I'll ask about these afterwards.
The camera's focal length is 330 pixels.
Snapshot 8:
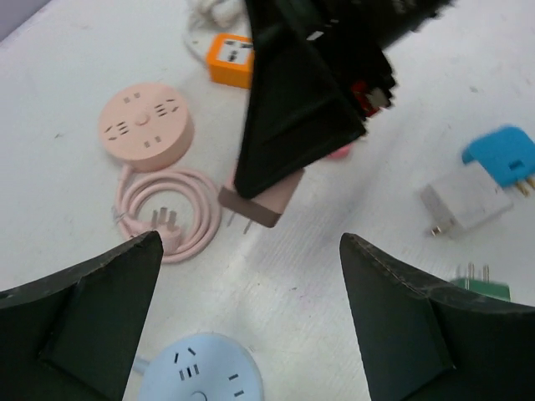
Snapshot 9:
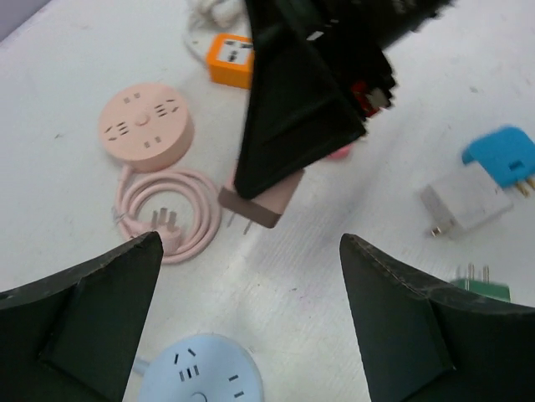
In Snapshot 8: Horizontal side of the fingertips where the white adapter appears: right
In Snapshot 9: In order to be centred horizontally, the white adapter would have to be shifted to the left.
